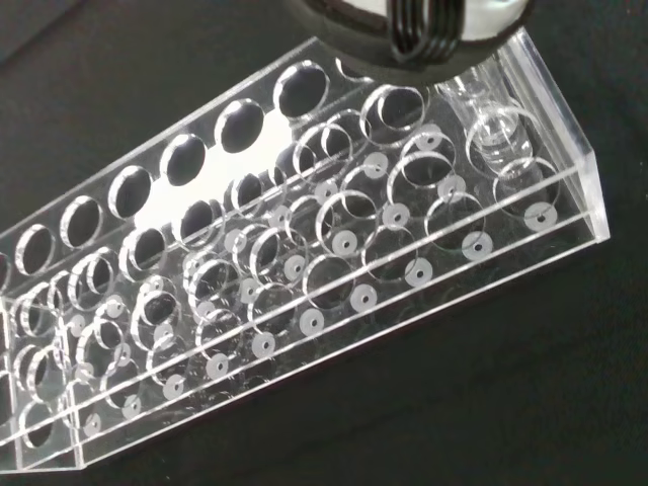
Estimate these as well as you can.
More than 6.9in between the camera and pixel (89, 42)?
Yes.

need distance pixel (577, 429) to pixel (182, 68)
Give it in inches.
Around 9.9in.

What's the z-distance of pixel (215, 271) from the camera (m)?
Around 0.276m.

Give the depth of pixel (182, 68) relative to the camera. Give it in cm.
Around 32.6cm.

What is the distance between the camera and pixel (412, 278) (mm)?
Around 235mm.

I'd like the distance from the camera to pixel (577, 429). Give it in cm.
Around 20.1cm.

